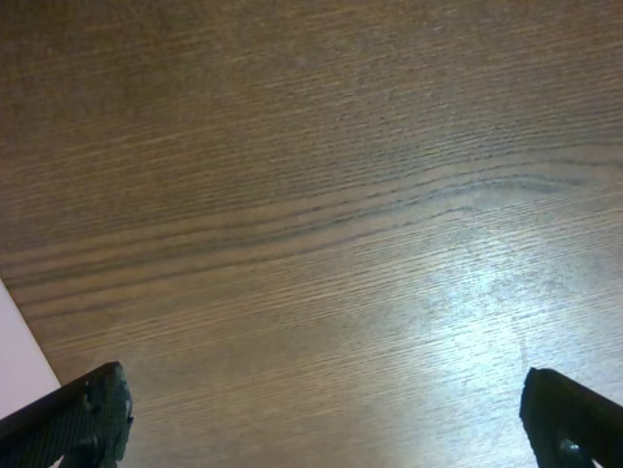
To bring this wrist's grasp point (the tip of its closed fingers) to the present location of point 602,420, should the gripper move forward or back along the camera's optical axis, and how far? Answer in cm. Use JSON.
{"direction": "back", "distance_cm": 2.8}

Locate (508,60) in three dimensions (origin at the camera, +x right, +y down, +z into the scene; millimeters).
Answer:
(93, -81, 192)

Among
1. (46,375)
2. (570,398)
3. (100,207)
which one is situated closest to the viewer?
(570,398)

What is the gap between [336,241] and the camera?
8.44 inches

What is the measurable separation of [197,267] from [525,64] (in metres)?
0.186

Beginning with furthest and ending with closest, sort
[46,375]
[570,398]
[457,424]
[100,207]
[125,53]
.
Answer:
[457,424]
[46,375]
[100,207]
[125,53]
[570,398]

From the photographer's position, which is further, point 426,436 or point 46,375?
point 426,436

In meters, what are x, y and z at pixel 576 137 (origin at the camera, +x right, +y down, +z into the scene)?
(0.136, -0.049, 0.207)

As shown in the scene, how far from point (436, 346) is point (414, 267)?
0.054 m

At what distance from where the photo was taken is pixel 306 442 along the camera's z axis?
257 mm

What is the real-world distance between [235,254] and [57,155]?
0.089m

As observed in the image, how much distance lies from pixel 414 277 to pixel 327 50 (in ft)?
0.401

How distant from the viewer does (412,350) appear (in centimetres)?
24.1

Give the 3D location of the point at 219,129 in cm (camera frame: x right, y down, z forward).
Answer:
(-4.1, -4.7, 19.2)

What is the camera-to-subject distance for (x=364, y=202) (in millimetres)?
209

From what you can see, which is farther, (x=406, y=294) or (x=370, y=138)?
(x=406, y=294)

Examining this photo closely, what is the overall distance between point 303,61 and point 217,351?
153 mm

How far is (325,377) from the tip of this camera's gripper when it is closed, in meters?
0.155

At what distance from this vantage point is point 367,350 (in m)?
0.239

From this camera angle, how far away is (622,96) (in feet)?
0.665

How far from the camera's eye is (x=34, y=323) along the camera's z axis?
0.215 m

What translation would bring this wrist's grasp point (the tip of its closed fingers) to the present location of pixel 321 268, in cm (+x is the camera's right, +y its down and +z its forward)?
(0.1, -1.7, 12.4)

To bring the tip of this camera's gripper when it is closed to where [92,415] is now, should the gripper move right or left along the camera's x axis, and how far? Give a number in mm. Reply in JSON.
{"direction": "left", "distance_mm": 46}

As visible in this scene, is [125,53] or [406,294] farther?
[406,294]

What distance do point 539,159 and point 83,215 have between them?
0.224 metres

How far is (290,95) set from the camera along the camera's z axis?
189mm

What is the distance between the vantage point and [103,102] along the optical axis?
0.603ft
